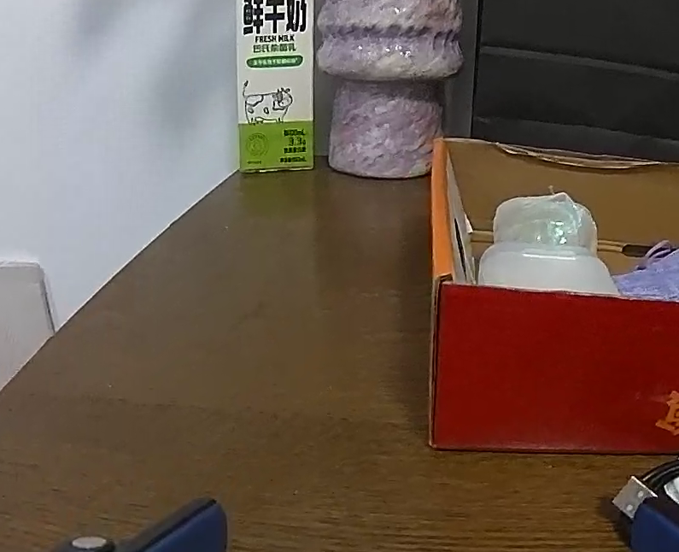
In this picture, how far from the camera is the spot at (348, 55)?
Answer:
53.8 centimetres.
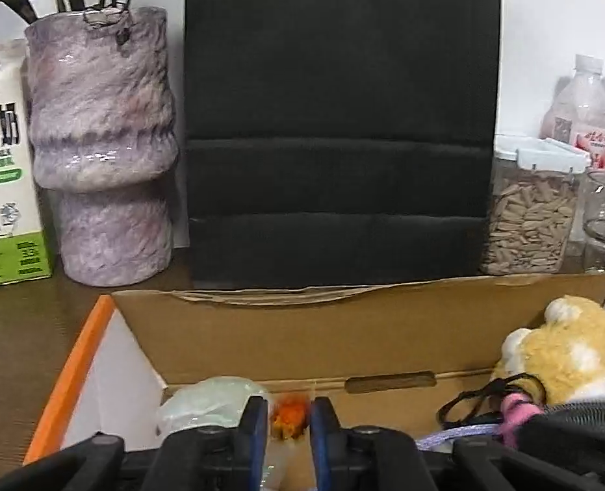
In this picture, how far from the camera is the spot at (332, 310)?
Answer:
26.9 centimetres.
